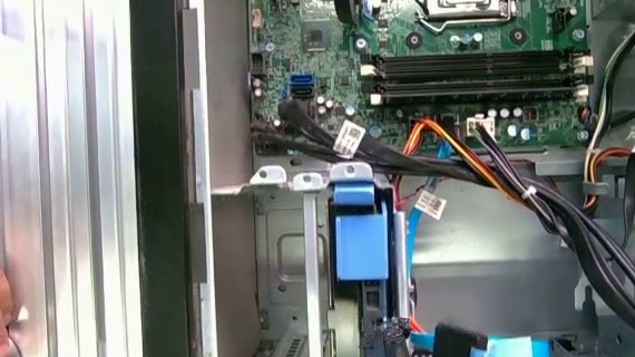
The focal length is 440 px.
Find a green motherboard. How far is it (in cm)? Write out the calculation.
Location: (298, 36)
Edge pixels: (251, 25), (586, 25)
Span in pixels = 586 - 251 = 335 px
Physical span ~ 24.2 cm
Depth = focal length * physical span / span in pixels = 440 * 24.2 / 335 = 31.8 cm
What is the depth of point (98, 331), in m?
0.346
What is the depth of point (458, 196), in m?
0.334
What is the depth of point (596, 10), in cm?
31.8
